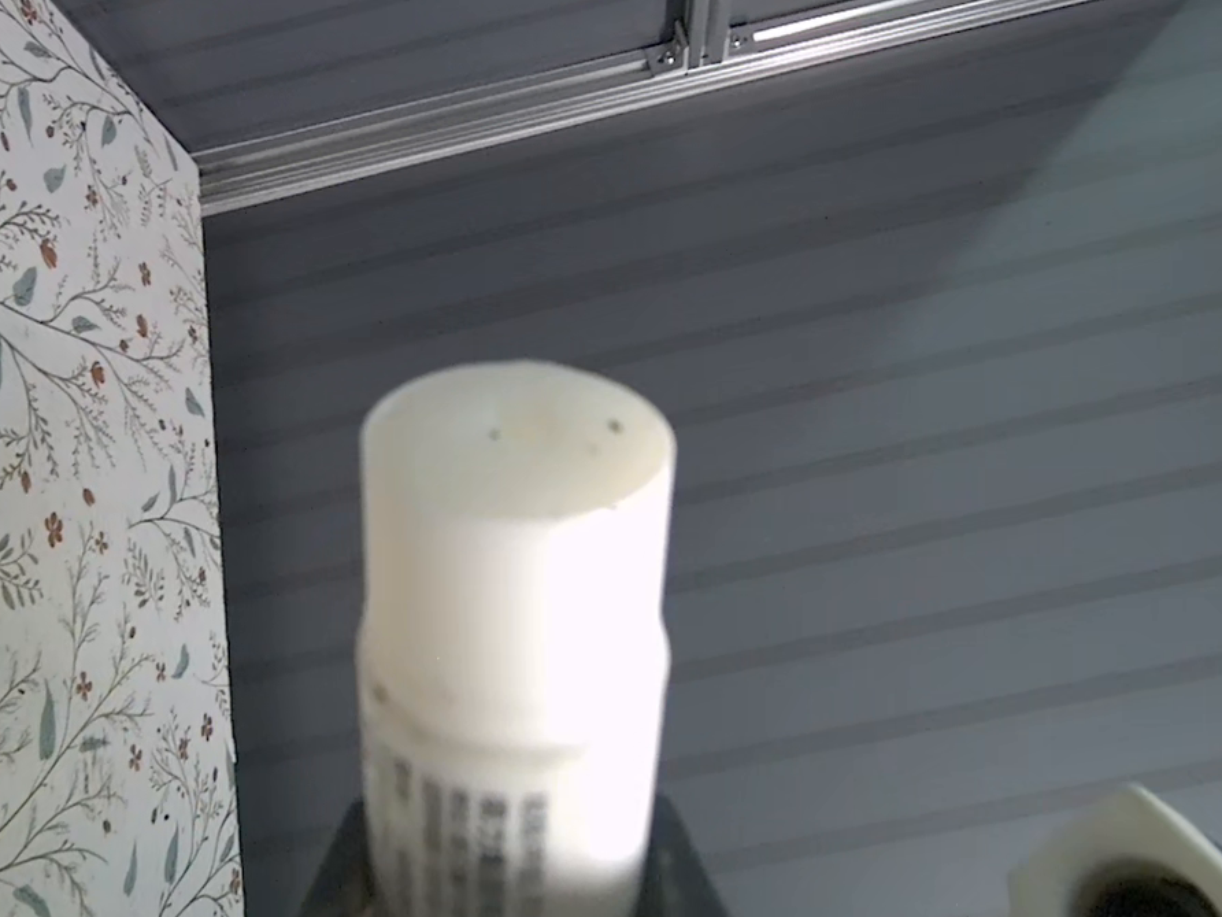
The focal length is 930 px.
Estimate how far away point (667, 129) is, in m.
0.80
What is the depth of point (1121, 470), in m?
0.65
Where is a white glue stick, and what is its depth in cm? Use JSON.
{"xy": [517, 459], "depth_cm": 6.7}
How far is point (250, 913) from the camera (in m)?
0.65
